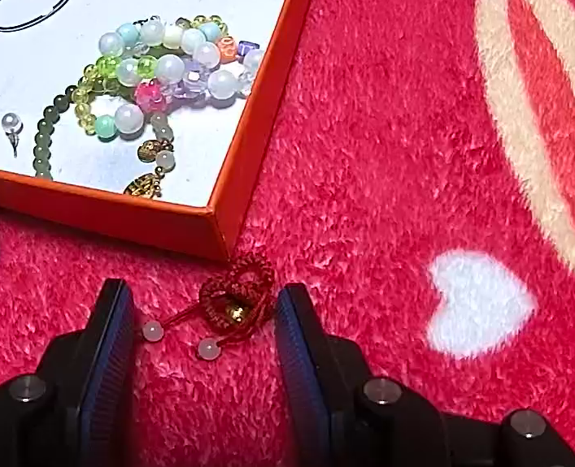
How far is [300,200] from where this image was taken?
0.149 m

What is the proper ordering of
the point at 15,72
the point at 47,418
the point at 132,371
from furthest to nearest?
the point at 15,72 → the point at 132,371 → the point at 47,418

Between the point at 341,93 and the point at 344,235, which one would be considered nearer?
the point at 344,235

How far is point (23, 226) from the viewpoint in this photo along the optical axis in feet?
0.487

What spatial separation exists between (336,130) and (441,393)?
0.088 metres

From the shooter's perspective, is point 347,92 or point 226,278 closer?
point 226,278

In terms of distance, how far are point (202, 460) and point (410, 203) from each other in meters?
0.091

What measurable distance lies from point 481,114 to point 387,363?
89mm

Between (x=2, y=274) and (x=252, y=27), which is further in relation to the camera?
(x=252, y=27)

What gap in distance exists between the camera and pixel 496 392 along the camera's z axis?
0.118m

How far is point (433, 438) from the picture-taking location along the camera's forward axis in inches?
2.89

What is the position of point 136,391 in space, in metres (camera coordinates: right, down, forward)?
(-0.038, 0.043, 0.124)

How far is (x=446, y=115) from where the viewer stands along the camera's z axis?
15.9cm

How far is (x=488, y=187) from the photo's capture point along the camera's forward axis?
5.74 inches

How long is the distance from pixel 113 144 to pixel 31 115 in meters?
0.042

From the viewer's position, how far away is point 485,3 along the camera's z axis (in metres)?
0.184

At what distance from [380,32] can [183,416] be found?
0.151m

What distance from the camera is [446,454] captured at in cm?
7.0

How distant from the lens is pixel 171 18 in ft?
0.611

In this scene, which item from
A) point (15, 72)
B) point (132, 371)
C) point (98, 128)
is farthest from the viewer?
point (15, 72)

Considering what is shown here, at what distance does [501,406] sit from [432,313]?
3.2cm

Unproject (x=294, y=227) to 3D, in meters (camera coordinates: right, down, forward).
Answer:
(0.002, -0.002, 0.145)

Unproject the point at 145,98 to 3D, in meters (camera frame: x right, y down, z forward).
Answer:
(-0.046, -0.044, 0.154)
